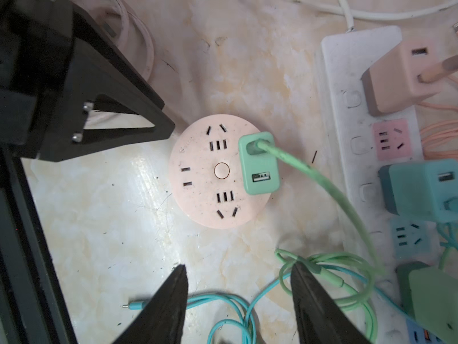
The left-right offset of the peach plug seen at (394, 80) with respect to the end effector is 117 mm right.
Measured at the fingertips, my distance to the white power strip is 171 mm.
For the tool tip to get to the teal plug seen at (421, 188), move it 131 mm right, 12 mm up and 57 mm forward.
Seen from the gripper's frame, the fingertips reach the mint green plug seen at (445, 301) by moving 146 mm right, 54 mm down and 21 mm forward.
The axial distance from the jaws to the round pink socket hub is 93 mm.
The side offset from the fingertips to the round pink socket hub works out to 32 mm left.
